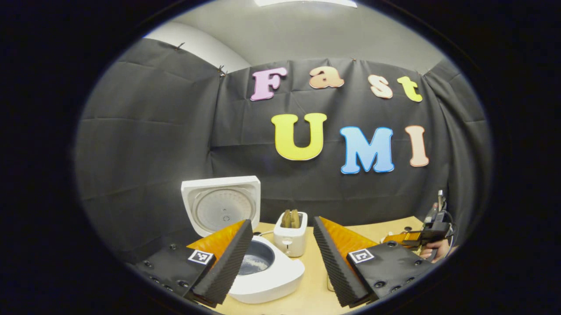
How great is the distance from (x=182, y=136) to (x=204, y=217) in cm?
70.5

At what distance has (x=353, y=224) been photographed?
2.501ft

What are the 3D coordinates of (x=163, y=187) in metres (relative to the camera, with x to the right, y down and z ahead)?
(-0.715, 0.202, 0.613)

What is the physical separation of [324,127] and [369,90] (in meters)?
0.48

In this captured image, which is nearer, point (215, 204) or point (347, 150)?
point (215, 204)

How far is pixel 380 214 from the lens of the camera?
0.70 metres

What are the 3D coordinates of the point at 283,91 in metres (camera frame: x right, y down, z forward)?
(0.020, -0.552, 0.925)

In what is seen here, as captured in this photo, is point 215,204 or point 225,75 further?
point 225,75

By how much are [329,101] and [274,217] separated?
0.98 m

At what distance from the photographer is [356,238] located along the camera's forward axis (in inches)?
3.47

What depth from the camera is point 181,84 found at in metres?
0.70

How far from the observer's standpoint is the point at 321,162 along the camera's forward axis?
83.2 cm

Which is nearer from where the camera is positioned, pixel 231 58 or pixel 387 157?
pixel 387 157

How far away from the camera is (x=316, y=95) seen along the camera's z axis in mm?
854

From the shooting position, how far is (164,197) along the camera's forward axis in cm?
61.0

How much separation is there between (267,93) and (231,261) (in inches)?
43.40

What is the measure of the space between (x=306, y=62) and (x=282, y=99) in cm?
44.9

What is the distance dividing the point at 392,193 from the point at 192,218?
1.07 m

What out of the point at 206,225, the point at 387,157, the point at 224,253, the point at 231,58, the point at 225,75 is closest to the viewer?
the point at 224,253

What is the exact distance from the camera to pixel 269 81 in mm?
953

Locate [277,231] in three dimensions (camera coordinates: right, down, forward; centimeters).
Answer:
(-1.3, 35.8, 52.1)

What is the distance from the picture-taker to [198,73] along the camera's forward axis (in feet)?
2.69

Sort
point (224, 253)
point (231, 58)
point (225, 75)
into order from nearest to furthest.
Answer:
1. point (224, 253)
2. point (225, 75)
3. point (231, 58)
